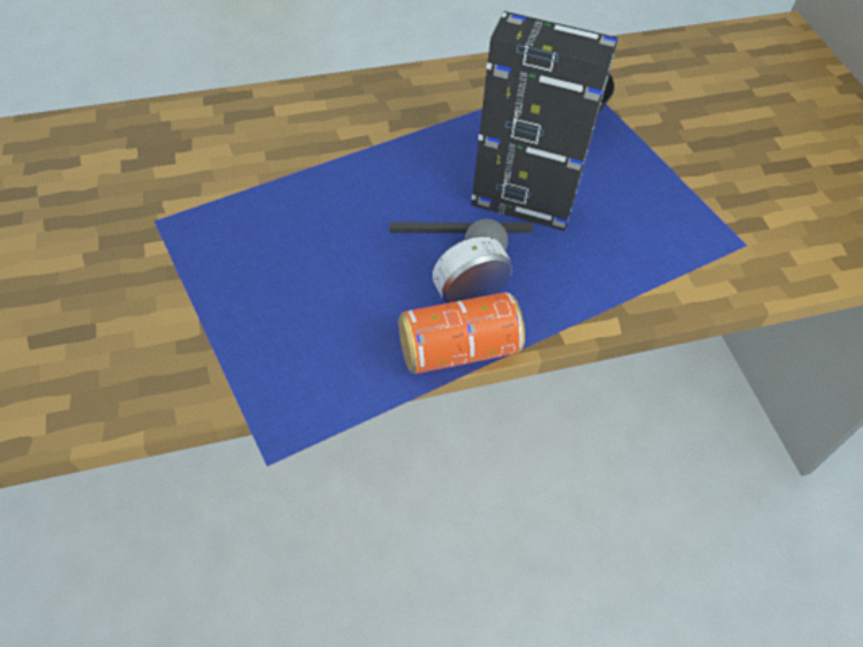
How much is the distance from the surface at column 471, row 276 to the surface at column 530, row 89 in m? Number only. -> 0.20
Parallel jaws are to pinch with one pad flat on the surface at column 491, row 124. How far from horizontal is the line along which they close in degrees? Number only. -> 0
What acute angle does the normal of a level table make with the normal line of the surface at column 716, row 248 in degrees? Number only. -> 0
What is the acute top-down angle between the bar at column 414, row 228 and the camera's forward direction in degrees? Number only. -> 85
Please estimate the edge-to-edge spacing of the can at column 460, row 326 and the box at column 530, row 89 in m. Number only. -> 0.15
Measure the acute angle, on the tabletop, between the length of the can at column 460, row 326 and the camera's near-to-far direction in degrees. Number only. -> 72
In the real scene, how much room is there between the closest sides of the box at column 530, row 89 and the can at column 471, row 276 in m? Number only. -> 0.10
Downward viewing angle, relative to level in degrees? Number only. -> 55
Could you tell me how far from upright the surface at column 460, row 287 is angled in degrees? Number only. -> 0
